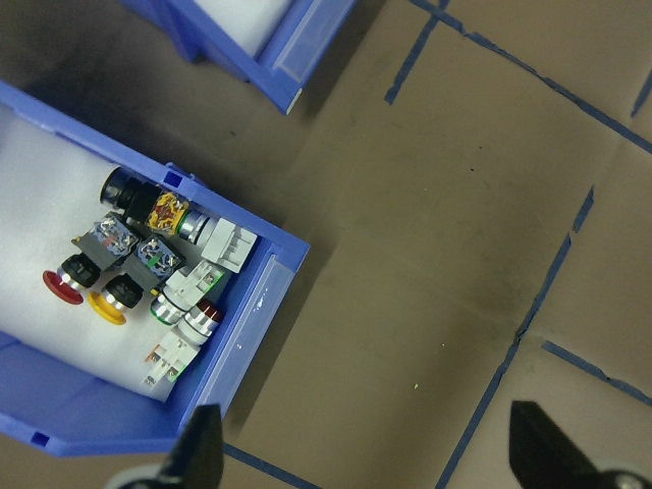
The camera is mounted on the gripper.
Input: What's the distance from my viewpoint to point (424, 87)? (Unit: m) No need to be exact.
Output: 0.47 metres
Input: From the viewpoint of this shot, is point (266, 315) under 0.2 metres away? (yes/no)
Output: no
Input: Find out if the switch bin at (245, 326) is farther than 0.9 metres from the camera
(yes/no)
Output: no
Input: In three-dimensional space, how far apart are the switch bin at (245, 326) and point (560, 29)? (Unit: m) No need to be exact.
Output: 0.43 metres
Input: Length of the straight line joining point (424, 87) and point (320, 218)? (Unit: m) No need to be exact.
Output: 0.17 metres
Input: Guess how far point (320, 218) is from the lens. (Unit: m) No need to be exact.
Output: 0.46 metres
